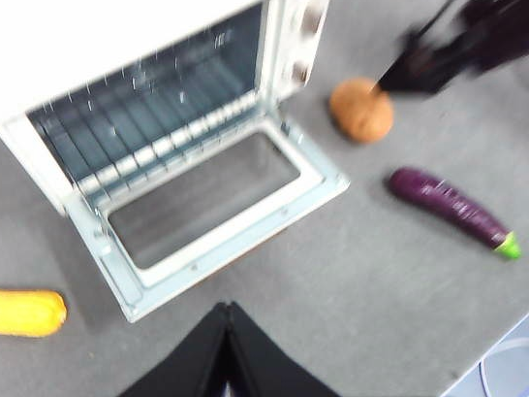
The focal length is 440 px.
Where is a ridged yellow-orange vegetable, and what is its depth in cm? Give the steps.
Pixel: (30, 314)
Edge pixels: (1, 333), (2, 290)
Span in pixels = sqrt((2 - 1)^2 + (333 - 290)^2) = 43 px
True span ≈ 4.6 cm
Depth = focal length * true span / span in pixels = 440 * 4.6 / 43 = 47.1 cm
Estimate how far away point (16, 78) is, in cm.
37.3
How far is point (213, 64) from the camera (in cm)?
60.1
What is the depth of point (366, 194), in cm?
56.3
